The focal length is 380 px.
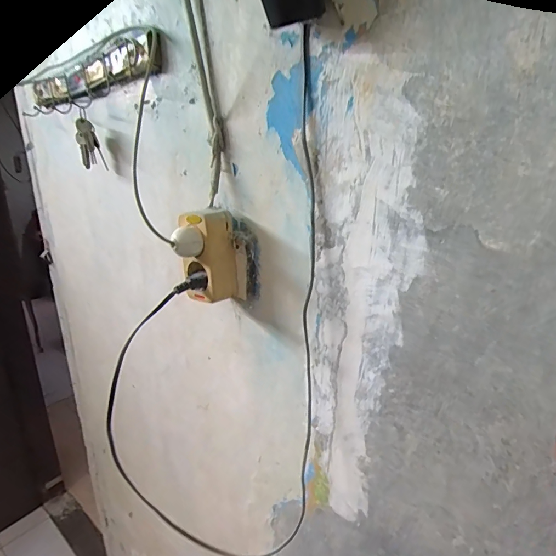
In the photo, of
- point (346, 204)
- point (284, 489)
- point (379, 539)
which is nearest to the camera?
point (346, 204)

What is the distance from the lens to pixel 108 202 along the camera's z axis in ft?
2.30

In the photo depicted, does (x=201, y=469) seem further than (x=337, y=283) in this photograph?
Yes

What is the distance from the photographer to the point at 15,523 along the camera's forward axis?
4.960 ft

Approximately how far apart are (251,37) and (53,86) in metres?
0.54

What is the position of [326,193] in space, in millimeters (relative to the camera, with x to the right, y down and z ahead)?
(49, -86, 387)

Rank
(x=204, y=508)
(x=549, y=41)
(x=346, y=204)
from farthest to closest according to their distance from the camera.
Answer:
(x=204, y=508) > (x=346, y=204) > (x=549, y=41)

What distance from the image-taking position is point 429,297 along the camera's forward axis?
13.47 inches

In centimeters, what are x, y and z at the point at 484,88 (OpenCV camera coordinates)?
(15.2, -13.9, 27.9)

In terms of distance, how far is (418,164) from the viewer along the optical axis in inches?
12.72

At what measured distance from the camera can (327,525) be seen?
1.633 ft

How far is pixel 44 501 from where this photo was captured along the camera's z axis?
1.63m

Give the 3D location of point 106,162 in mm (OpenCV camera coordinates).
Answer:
(-307, -208, 682)

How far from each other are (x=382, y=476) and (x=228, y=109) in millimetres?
456

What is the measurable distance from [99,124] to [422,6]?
577mm

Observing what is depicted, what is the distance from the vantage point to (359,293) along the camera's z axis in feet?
1.26

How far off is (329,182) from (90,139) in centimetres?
46.3

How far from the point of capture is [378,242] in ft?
1.18

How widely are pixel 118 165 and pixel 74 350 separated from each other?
591mm

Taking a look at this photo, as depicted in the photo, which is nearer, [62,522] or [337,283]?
[337,283]

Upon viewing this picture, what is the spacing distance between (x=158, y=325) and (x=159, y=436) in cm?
24.7

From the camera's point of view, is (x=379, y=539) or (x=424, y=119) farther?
(x=379, y=539)

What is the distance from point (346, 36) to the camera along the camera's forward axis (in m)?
0.34
